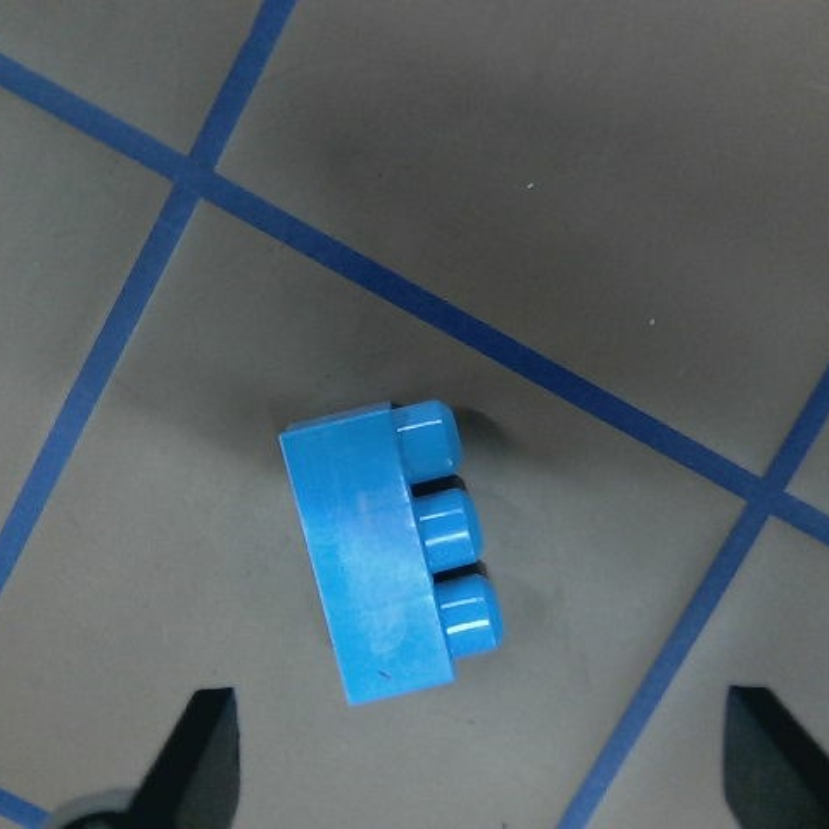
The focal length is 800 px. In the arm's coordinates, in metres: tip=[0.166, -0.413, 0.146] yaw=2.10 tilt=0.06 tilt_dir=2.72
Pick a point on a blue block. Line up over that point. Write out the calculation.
Blue block: pixel (379, 539)
Going straight down, the gripper lands at: (449, 564)
Gap right in the picture ≈ -0.023 m
Gap up in the picture ≈ 0.011 m
Picture right, in the arm's axes = (cos(yaw), sin(yaw)) = (cos(2.10), sin(2.10)) = (-0.505, 0.863)
Picture up, in the arm's axes = (-sin(yaw), cos(yaw)) = (-0.863, -0.505)
Move = gap right × picture right + gap up × picture up = -0.023 × (-0.505, 0.863) + 0.011 × (-0.863, -0.505) = (0.002, -0.025) m
New position = tip + move = (0.166, -0.413) + (0.002, -0.025) = (0.168, -0.438) m
Length of the move = √(0.002² + (-0.025)²) = 0.025 m
Lined up to begin with (within 0.02 m)? 0.025 ≥ 0.02, so no
